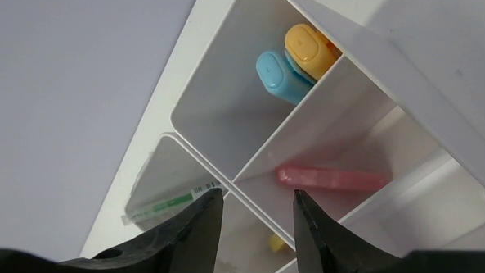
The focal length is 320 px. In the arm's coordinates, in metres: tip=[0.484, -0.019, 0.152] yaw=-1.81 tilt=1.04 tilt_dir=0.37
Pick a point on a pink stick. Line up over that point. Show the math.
Pink stick: pixel (331, 178)
Spot straight below the gripper: (344, 180)
Error right in the picture: about -0.006 m
Error up in the picture: about 0.002 m
Picture right, in the arm's axes = (cos(yaw), sin(yaw)) = (cos(-1.81), sin(-1.81)) = (-0.237, -0.972)
Picture up, in the arm's axes = (-sin(yaw), cos(yaw)) = (0.972, -0.237)
Move = error right * picture right + error up * picture up = -0.006 * (-0.237, -0.972) + 0.002 * (0.972, -0.237) = (0.003, 0.005) m
New position = tip + move = (0.484, -0.019) + (0.003, 0.005) = (0.487, -0.014) m
Length of the move = sqrt(0.003^2 + 0.005^2) = 0.006 m
Lined up already (within 0.02 m)? 0.006 < 0.02, so yes
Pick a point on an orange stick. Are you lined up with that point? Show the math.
Orange stick: pixel (310, 48)
Spot straight below the gripper: (344, 180)
Error right in the picture: about 0.021 m (measured parallel to the ground, though from here the point appears left of the landing spot)
Error up in the picture: about 0.067 m
Picture right, in the arm's axes = (cos(yaw), sin(yaw)) = (cos(-1.81), sin(-1.81)) = (-0.237, -0.972)
Picture up, in the arm's axes = (-sin(yaw), cos(yaw)) = (0.972, -0.237)
Move = error right * picture right + error up * picture up = 0.021 * (-0.237, -0.972) + 0.067 * (0.972, -0.237) = (0.060, -0.036) m
New position = tip + move = (0.484, -0.019) + (0.060, -0.036) = (0.544, -0.055) m
Length of the move = sqrt(0.060^2 + (-0.036)^2) = 0.070 m
Lined up (within 0.02 m)? 0.070 >= 0.02, so no
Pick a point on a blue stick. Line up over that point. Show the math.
Blue stick: pixel (278, 77)
Spot straight below the gripper: (344, 180)
Error right in the picture: about 0.003 m
Error up in the picture: about 0.056 m
Picture right, in the arm's axes = (cos(yaw), sin(yaw)) = (cos(-1.81), sin(-1.81)) = (-0.237, -0.972)
Picture up, in the arm's axes = (-sin(yaw), cos(yaw)) = (0.972, -0.237)
Move = error right * picture right + error up * picture up = 0.003 * (-0.237, -0.972) + 0.056 * (0.972, -0.237) = (0.054, -0.016) m
New position = tip + move = (0.484, -0.019) + (0.054, -0.016) = (0.538, -0.035) m
Length of the move = sqrt(0.054^2 + (-0.016)^2) = 0.056 m
Lined up already (within 0.02 m)? 0.056 >= 0.02, so no
